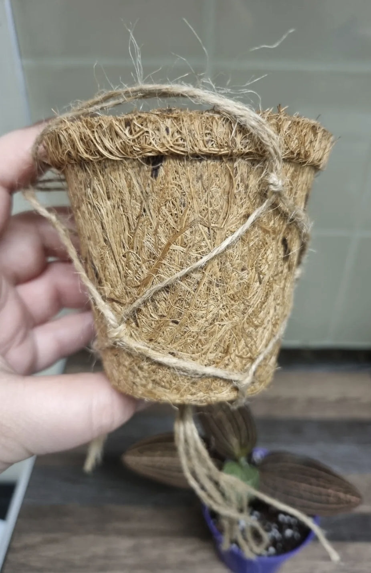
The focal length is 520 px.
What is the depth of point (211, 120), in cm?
18.2
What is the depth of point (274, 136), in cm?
18.4
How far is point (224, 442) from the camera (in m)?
0.275
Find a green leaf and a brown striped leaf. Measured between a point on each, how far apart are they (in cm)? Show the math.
Green leaf: pixel (243, 472), depth: about 27.5 cm
Brown striped leaf: pixel (307, 485), depth: about 27.3 cm
Difference across the image: about 3.4 cm
Depth difference = 27.5 - 27.3 = 0.2 cm
Straight-line distance = sqrt(difference across the image^2 + depth difference^2) = sqrt(3.4^2 + 0.2^2) = 3.4 cm
